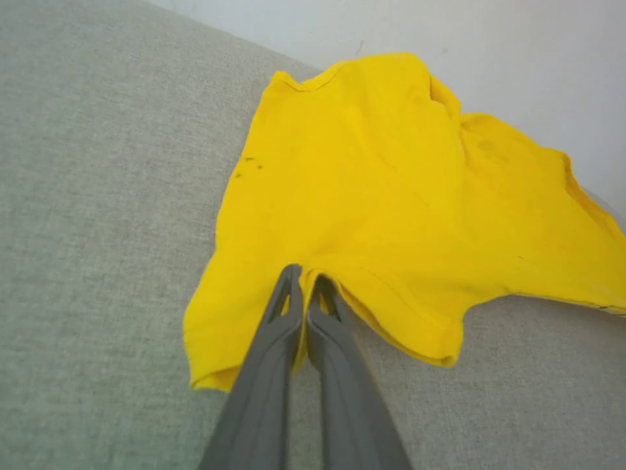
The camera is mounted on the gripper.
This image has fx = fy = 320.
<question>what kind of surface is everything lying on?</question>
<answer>it's lying on a plain grey surface that looks like woven fabric.</answer>
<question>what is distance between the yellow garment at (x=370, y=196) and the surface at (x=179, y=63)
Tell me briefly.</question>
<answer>Around 6.6 in.</answer>
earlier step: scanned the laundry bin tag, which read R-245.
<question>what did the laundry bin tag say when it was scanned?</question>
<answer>the laundry bin tag read R-245.</answer>
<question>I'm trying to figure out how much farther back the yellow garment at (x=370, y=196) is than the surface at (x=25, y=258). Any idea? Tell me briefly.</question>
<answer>Close to 3.0 in.</answer>
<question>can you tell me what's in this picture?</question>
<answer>a dark two-fingered gripper is pinching the edge of a crumpled yellow piece of clothing or cloth on a grey surface.</answer>
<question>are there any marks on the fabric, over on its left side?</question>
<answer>yes, there are a few small dark marks near its left edge.</answer>
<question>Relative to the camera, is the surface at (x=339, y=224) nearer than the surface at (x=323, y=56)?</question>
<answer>yes</answer>
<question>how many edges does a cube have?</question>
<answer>a cube has 12 edges.</answer>
